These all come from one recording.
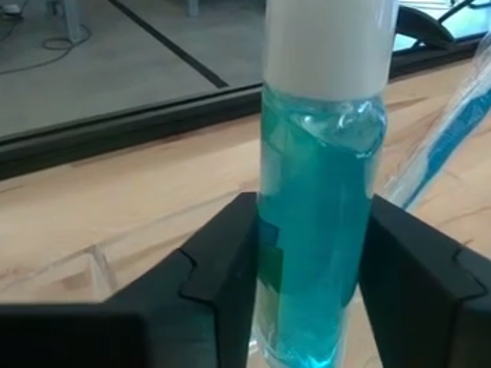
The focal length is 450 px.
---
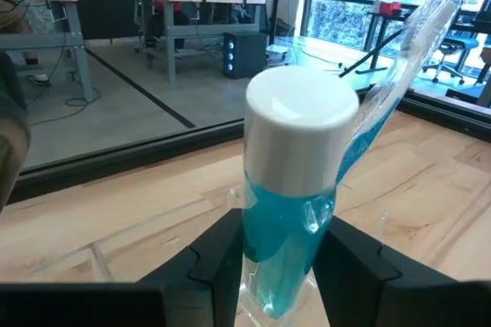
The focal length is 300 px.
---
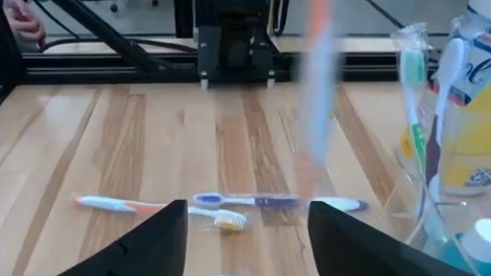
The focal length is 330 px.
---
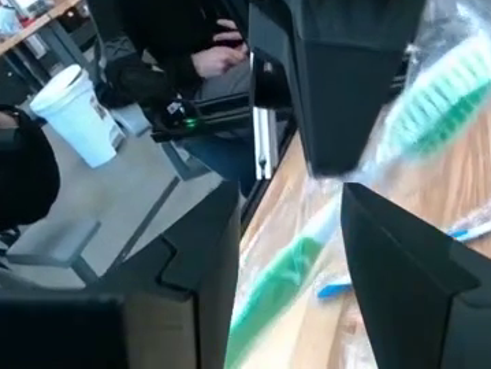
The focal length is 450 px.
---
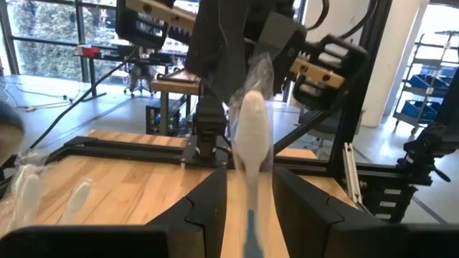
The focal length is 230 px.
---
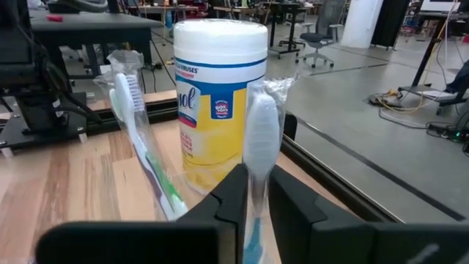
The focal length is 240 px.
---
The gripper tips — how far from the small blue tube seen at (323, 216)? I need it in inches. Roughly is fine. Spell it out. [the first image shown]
One inch

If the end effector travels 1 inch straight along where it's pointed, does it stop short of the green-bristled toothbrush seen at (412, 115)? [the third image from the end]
Nope

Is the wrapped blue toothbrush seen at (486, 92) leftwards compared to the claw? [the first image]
Nope

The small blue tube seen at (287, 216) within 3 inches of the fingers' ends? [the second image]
Yep

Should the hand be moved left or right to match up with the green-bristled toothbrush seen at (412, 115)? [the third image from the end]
Right

